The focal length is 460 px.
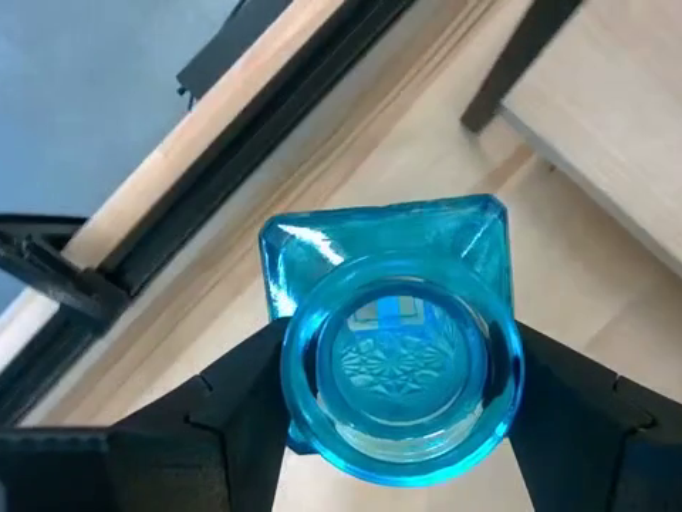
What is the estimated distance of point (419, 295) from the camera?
0.279 ft

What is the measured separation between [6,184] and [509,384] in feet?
4.513

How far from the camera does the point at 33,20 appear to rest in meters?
1.121

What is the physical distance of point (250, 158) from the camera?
0.226m

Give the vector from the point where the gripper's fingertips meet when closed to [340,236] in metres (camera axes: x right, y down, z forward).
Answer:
(-0.014, -0.025, 0.001)

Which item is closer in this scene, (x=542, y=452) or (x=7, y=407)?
(x=542, y=452)

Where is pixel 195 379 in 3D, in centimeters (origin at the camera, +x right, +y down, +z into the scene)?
(-2.3, 2.0, 7.4)

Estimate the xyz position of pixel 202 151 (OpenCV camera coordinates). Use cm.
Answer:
(-6.8, -5.1, 23.0)

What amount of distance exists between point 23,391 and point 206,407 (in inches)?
9.03

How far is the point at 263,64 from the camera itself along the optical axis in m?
0.227

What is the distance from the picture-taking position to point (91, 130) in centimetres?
112.7

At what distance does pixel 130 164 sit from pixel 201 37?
13.62 inches

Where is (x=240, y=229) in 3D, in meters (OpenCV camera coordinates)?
(-0.052, -0.014, 0.241)

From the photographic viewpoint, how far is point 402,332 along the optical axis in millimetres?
85

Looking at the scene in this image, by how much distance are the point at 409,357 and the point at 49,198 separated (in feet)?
4.243

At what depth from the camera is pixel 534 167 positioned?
0.230 meters

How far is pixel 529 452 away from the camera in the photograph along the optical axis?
8.5 centimetres

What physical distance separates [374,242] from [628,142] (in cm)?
14.0

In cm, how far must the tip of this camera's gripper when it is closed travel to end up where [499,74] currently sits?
10.7

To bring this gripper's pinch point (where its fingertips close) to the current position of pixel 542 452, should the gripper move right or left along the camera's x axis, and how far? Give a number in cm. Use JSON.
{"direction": "right", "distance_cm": 2.2}

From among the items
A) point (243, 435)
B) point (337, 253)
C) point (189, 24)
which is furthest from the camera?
point (189, 24)

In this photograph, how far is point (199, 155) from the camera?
0.755 ft

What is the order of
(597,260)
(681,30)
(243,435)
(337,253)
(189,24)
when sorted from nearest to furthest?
(243,435)
(337,253)
(681,30)
(597,260)
(189,24)

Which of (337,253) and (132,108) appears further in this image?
(132,108)

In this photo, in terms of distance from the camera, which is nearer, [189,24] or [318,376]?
[318,376]

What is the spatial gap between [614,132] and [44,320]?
0.896 feet

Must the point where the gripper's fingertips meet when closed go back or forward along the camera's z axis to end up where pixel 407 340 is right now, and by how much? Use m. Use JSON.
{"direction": "back", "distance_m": 0.024}
